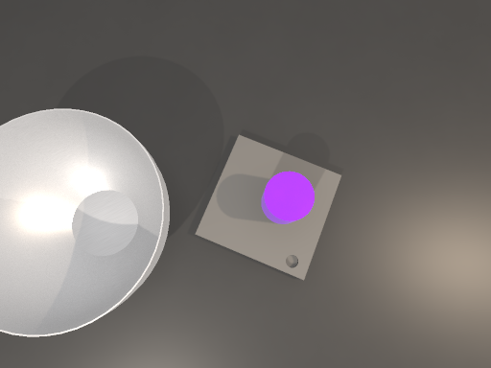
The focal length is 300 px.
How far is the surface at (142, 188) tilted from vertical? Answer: 46 degrees
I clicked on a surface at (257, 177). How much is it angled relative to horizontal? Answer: 0 degrees
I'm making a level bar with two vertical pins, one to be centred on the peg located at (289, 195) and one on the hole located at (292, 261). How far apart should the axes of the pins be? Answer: 2.3 inches
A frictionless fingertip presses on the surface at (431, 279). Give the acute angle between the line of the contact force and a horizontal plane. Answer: 90 degrees
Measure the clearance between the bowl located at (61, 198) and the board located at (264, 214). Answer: 1.4 inches
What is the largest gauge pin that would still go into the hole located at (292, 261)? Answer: 0.5 inches
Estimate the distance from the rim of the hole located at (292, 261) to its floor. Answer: 0.2 inches
